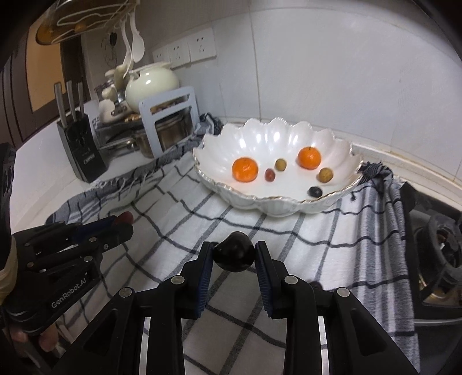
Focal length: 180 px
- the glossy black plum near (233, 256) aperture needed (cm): 2.9
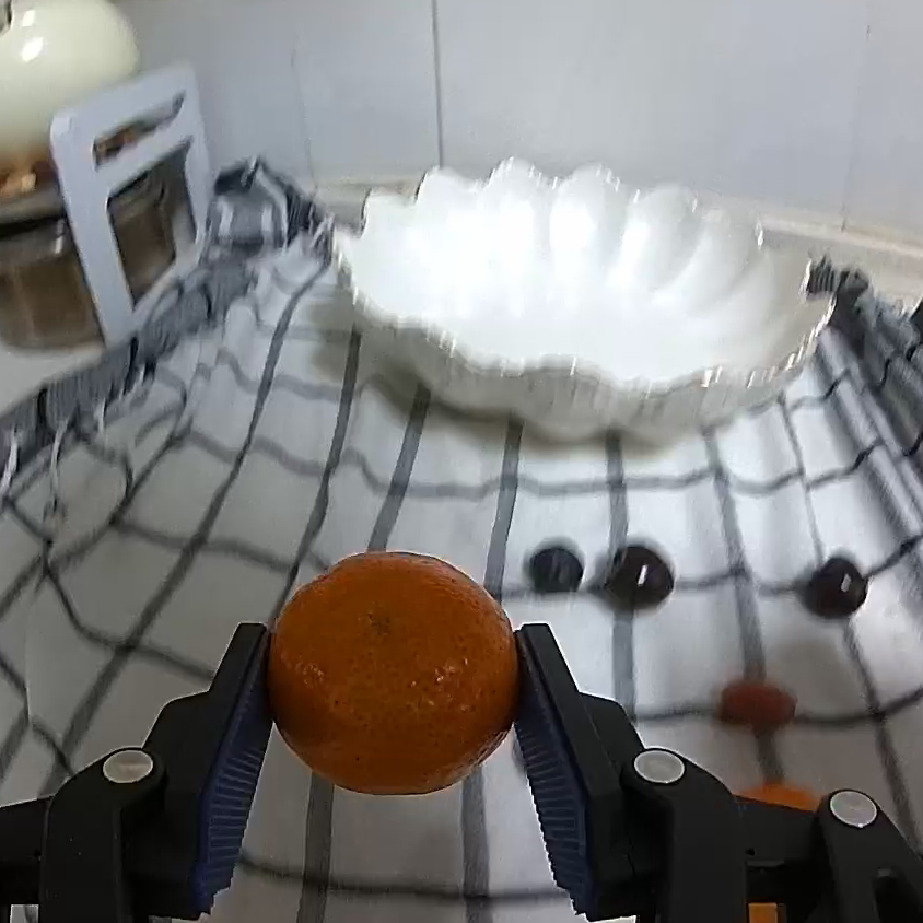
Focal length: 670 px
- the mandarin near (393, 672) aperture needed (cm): 4.0
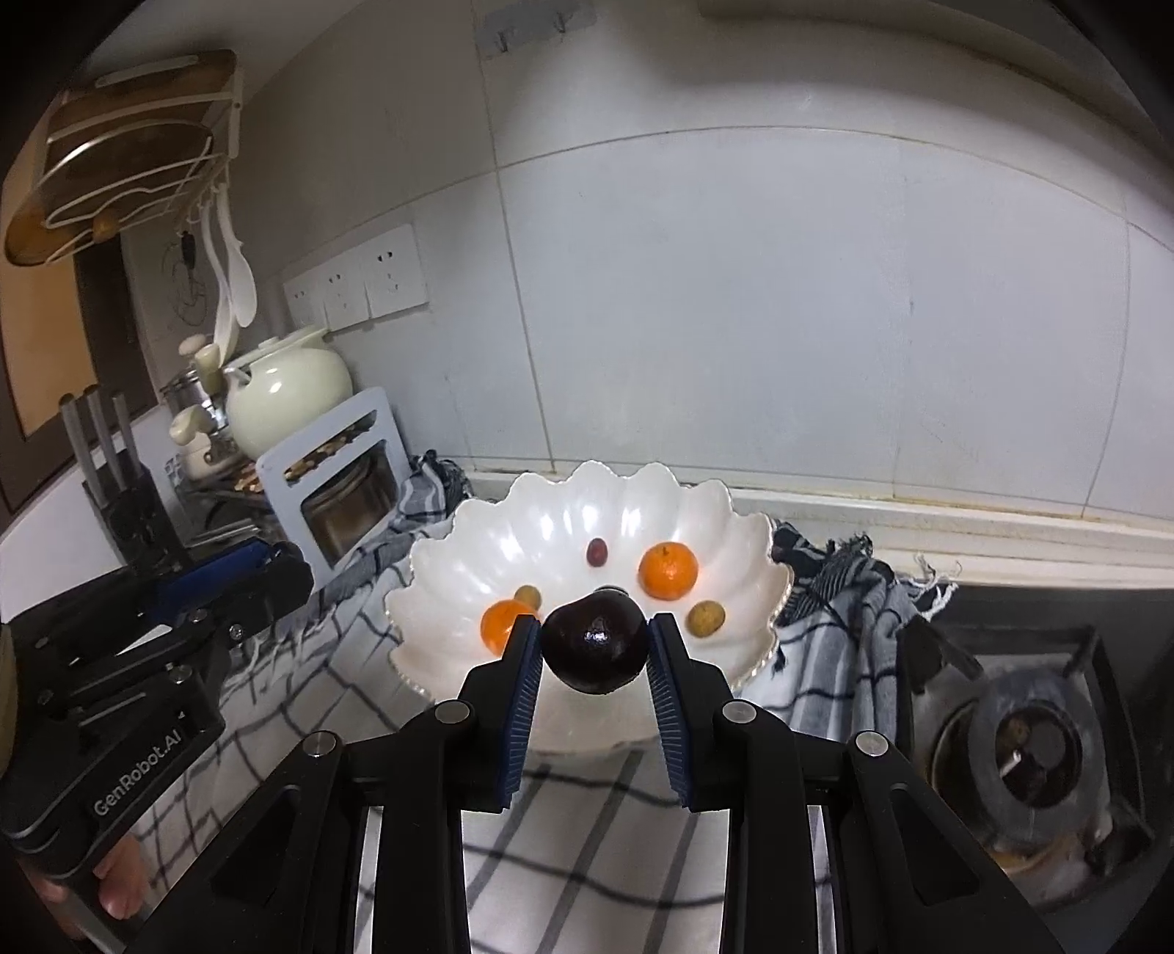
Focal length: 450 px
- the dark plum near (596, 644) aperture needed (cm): 2.8
